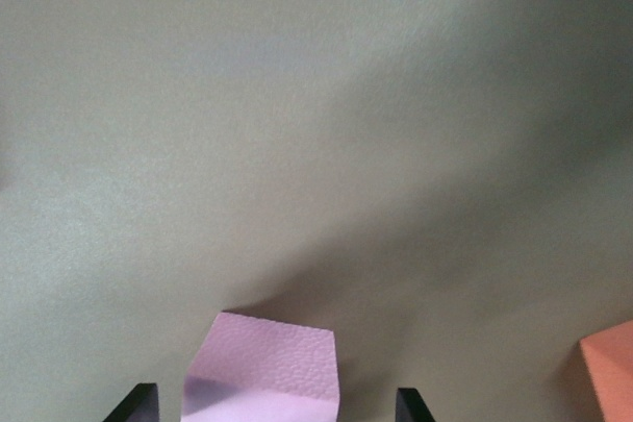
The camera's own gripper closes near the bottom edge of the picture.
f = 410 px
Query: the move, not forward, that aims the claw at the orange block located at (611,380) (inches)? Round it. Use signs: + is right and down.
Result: +6, +0
